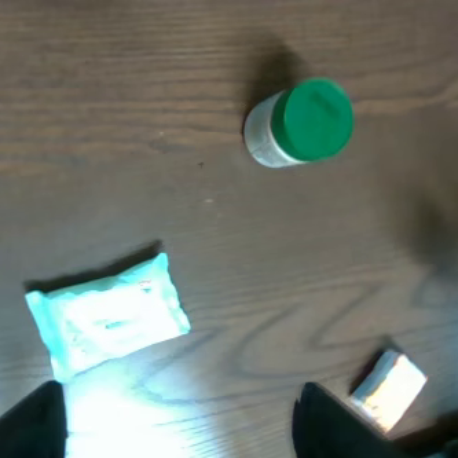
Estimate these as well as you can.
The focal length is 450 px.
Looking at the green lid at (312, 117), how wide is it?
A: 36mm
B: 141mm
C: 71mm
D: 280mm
C: 71mm
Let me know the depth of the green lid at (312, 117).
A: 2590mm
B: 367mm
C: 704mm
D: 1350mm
B: 367mm
